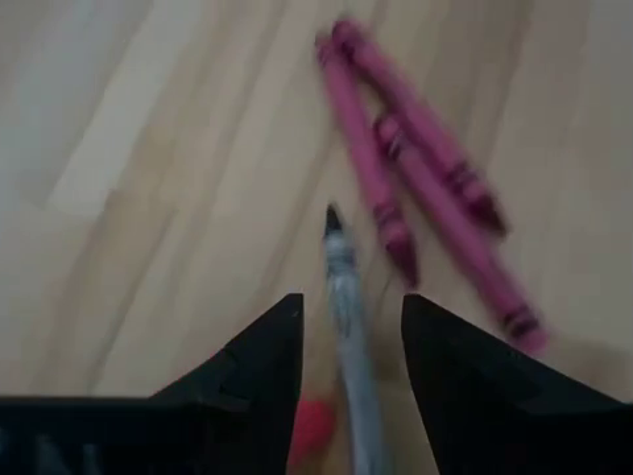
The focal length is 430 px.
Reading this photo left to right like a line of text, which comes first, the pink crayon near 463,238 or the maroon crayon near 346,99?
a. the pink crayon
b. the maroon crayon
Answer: b. the maroon crayon
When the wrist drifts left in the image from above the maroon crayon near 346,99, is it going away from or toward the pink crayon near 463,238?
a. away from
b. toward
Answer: a. away from
